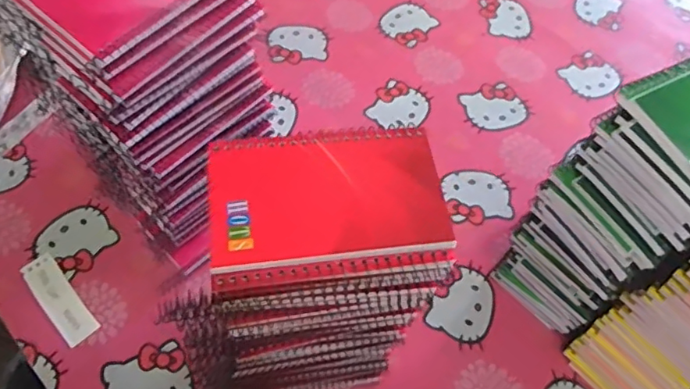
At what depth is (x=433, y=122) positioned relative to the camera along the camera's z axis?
0.70 meters

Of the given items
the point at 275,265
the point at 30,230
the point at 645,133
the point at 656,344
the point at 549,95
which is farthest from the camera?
the point at 549,95

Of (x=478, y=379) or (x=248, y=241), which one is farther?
(x=478, y=379)

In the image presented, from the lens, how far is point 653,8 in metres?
0.83

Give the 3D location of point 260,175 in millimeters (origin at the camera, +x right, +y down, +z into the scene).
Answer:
(-49, -11, 319)

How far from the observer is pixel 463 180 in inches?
25.94

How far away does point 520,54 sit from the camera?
76.7 centimetres

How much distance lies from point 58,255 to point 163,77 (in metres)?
0.30

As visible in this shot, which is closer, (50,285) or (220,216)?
(220,216)

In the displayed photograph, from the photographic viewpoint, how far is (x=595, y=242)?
1.427ft

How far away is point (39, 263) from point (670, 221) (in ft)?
1.90

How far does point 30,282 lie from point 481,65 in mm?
601

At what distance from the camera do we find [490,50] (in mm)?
769

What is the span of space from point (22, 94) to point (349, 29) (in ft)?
1.39

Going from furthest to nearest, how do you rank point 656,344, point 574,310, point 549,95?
1. point 549,95
2. point 574,310
3. point 656,344

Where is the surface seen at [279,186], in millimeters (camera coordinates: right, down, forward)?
(-37, -5, 315)

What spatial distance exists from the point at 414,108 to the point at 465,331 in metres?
0.29

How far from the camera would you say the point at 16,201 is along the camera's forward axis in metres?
0.62

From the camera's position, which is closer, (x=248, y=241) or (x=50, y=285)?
(x=248, y=241)

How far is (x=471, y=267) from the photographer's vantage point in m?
0.60

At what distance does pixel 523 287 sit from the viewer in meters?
0.57

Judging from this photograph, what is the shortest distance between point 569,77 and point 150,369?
0.62m

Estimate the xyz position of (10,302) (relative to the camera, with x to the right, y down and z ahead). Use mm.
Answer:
(-335, 108, 558)
